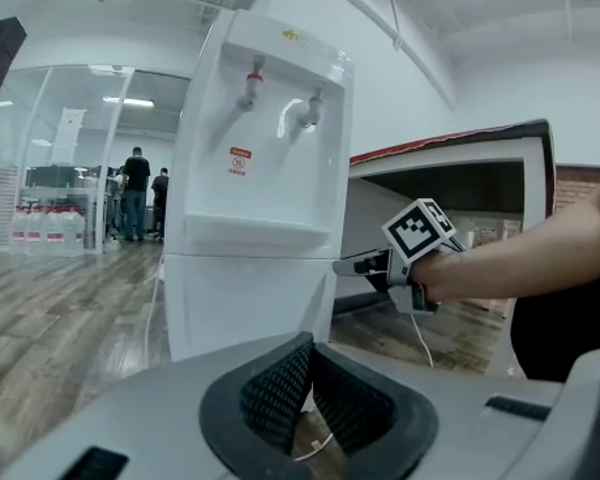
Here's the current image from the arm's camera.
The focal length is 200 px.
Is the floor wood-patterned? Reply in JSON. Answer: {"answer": "yes"}
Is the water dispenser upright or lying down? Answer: Upright
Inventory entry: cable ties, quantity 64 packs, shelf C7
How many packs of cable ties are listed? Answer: There are 64 packs of cable ties listed.
What's the distance between the spot at <153, 154> and the red-and-white label @ <239, 162>? Tell me briefly. Answer: That's roughly 4.858m.
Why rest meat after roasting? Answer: Resting helps the meat hold on to its juices when it is cut.
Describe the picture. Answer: A gripper camera view shows a white water dispenser in a room with a wood-look floor, a person's arm with a marker cube device on the right, and people behind a glass partition on the left.
